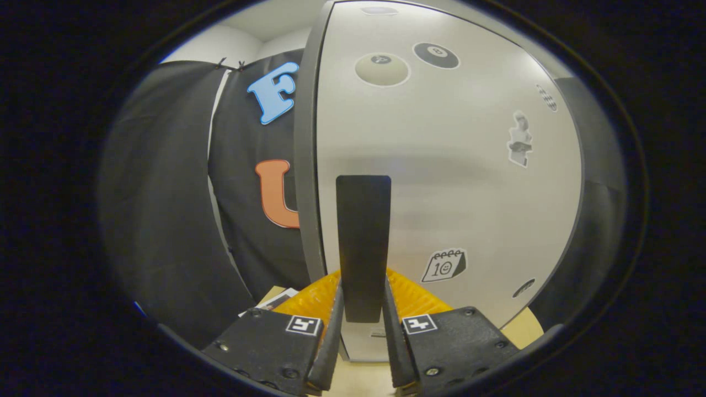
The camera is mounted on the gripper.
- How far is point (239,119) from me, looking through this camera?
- 27.2 in from the camera.
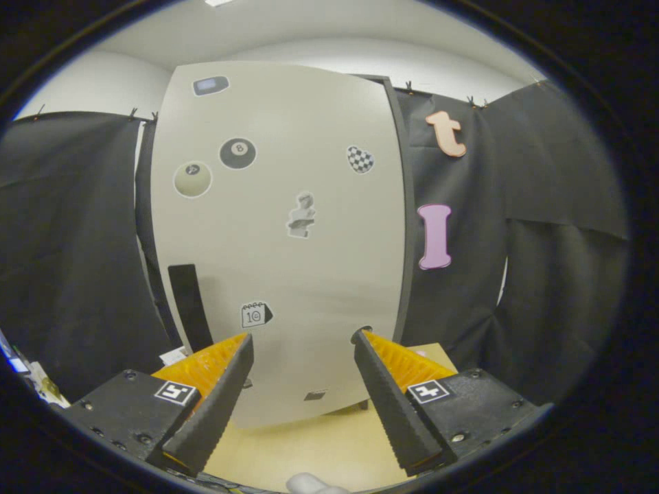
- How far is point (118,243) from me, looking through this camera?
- 24.6 in from the camera.
